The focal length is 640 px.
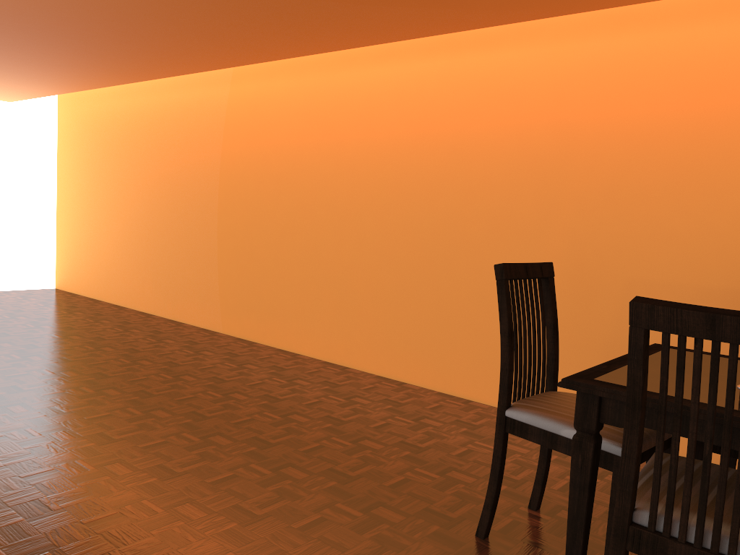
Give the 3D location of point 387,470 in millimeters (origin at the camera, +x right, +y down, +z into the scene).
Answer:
(64, 696, 2315)

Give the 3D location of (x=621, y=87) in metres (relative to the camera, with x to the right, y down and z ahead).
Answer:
(1.07, -0.81, 2.73)

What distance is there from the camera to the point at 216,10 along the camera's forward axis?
8.72 feet

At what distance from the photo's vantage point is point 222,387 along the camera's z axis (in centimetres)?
323

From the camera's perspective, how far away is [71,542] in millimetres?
1704

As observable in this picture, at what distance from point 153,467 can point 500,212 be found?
192 cm

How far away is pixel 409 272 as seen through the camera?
11.5 ft

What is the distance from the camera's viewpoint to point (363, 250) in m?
3.70

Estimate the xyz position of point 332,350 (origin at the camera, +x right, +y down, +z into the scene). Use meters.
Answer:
(-0.23, 0.45, 3.89)

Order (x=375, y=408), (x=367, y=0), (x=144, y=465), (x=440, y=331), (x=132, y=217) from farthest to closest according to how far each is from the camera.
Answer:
(x=132, y=217), (x=440, y=331), (x=375, y=408), (x=367, y=0), (x=144, y=465)

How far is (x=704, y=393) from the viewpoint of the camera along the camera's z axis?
138 cm

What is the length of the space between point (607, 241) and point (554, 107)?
0.66 meters

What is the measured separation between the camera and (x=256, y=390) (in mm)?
3212

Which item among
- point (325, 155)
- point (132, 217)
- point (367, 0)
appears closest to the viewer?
point (367, 0)

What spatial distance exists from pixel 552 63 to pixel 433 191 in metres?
0.85

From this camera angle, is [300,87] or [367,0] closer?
[367,0]

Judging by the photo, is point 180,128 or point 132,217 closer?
point 180,128

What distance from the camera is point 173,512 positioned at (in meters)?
1.90

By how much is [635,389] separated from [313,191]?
300 cm

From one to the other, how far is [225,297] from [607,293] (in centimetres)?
270

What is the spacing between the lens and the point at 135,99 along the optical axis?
5210mm

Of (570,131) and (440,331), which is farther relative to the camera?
(440,331)

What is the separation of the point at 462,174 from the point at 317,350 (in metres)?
1.45
